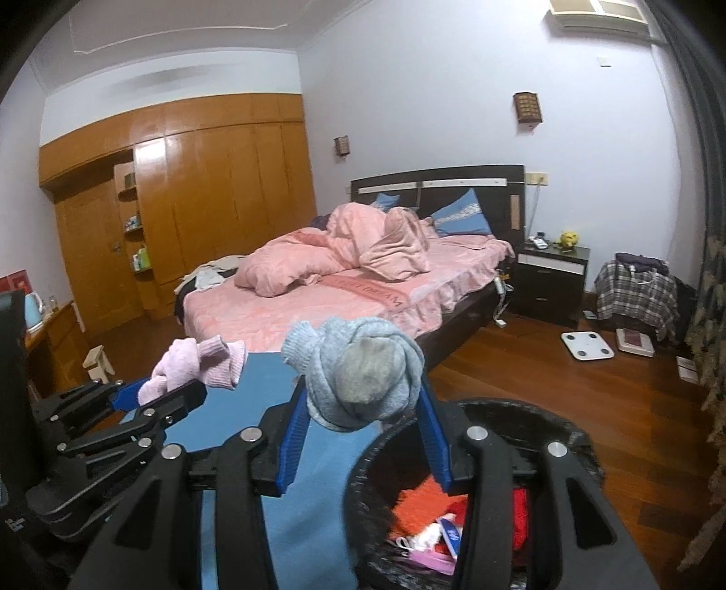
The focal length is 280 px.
**Question:** Depth of the spot at pixel (x=453, y=331) from the viewer in meters? Use a full sentence.
**Answer:** Looking through the camera, the spot at pixel (x=453, y=331) is about 1.39 meters away.

**Question:** please estimate depth for the spot at pixel (x=430, y=140)
(Unit: meters) Use a full sentence.
**Answer:** The spot at pixel (x=430, y=140) appears at a camera distance of 2.11 meters.

**Question:** Can you tell if the bin seen at (x=583, y=447) is closer to the camera than the spot at pixel (x=204, y=248)? (Y/N)
**Answer:** Y

**Question:** Which one's nearer, the spot at pixel (x=417, y=258) or the spot at pixel (x=184, y=361)? Use a full sentence.
**Answer:** Measured from the camera, the closer of the spot at pixel (x=417, y=258) and the spot at pixel (x=184, y=361) is the spot at pixel (x=184, y=361).

**Question:** At what distance from the camera does the spot at pixel (x=173, y=306) appear in meters? Use a full sentence.
**Answer:** The z-distance from the camera to the spot at pixel (x=173, y=306) is 2.72 meters.

**Question:** Find the real distance, not the image one, between the spot at pixel (x=417, y=258) and the bin seen at (x=583, y=447). (Unit: meters) Use a full sentence.
**Answer:** The distance of the spot at pixel (x=417, y=258) from the bin seen at (x=583, y=447) is about 1.12 meters.

**Question:** Range to the spot at pixel (x=187, y=340) in meters? Use a full sentence.
**Answer:** Seen from the camera, the spot at pixel (x=187, y=340) lies at a depth of 0.15 meters.

